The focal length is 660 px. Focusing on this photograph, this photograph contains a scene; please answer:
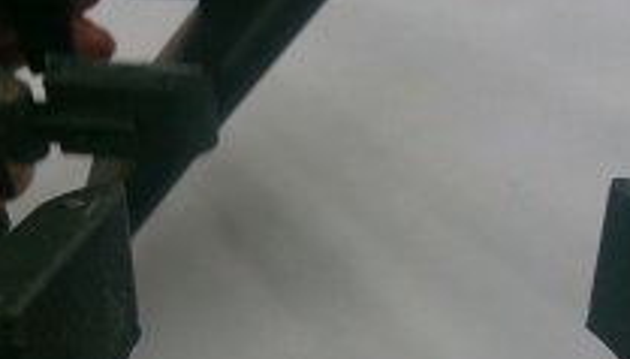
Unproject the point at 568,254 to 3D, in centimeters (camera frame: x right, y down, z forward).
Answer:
(9.2, 2.8, 23.6)

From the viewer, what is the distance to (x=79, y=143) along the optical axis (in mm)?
161

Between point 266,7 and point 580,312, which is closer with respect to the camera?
point 266,7

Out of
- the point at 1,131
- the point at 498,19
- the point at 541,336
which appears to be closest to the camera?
the point at 1,131

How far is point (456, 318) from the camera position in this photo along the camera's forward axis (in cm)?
23.6

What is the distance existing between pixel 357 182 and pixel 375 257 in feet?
0.131

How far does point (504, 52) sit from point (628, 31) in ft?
0.169

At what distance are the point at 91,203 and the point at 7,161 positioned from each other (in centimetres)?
7.7

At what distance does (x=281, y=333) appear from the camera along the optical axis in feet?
0.844

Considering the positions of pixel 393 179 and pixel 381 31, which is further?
pixel 381 31

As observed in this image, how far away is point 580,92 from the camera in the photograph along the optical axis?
0.276 metres

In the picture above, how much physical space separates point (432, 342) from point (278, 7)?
13.4 centimetres

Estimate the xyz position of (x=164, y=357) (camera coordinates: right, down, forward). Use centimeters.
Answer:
(-6.3, 7.5, 26.9)

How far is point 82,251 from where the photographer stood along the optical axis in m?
0.084

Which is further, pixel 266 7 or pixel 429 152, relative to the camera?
pixel 429 152

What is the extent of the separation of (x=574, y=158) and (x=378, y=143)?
0.083 m

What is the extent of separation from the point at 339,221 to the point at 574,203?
94 mm

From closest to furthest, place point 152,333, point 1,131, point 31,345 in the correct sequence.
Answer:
1. point 31,345
2. point 1,131
3. point 152,333

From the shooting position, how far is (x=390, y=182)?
28.2 centimetres

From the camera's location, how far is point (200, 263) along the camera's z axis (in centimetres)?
29.2

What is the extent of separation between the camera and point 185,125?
0.159 metres

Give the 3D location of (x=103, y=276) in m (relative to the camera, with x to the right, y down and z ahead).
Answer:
(-0.029, 0.013, 0.090)

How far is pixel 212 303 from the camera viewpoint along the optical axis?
27.7 centimetres
